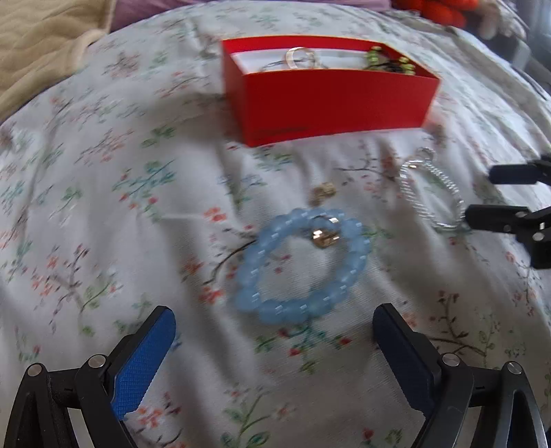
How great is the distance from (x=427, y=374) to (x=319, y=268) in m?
0.077

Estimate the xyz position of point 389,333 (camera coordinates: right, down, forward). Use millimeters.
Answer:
(46, 41, 89)

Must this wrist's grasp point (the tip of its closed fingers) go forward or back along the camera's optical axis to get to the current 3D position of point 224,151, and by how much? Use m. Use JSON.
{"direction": "forward", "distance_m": 0.032}

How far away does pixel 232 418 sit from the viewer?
8.3cm

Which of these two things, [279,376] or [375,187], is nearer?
[279,376]

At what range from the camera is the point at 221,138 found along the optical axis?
6.70 inches

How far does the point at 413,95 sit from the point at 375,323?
18.5cm

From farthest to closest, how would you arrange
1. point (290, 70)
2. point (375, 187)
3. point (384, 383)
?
point (375, 187) → point (290, 70) → point (384, 383)

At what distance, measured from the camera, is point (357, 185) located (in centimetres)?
15.8

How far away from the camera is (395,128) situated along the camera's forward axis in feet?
0.640

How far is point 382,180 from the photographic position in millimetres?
160

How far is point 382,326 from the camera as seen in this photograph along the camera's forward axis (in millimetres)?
97

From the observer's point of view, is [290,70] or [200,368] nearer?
[200,368]

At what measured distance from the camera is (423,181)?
6.48 inches

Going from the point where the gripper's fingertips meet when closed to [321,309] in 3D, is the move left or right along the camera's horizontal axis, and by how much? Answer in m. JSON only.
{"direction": "right", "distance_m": 0.022}

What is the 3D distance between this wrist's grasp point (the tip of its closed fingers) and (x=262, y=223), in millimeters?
41

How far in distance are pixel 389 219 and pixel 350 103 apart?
9.1 centimetres

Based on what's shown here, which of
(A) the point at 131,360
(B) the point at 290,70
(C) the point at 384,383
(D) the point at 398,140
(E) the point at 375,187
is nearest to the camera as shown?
(A) the point at 131,360

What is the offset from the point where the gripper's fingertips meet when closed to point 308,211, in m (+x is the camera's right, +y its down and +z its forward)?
(0.019, -0.047, 0.014)

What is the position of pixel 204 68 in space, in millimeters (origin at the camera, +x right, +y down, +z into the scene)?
(-80, -184, 234)

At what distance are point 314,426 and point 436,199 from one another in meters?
0.165

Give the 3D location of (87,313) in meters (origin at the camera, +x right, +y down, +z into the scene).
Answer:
(-0.099, 0.043, 0.101)

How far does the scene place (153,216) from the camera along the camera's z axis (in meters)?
0.133

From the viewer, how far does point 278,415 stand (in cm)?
8.4

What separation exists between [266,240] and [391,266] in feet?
0.231

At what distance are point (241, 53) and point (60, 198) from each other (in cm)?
19.5

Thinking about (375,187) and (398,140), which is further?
(398,140)
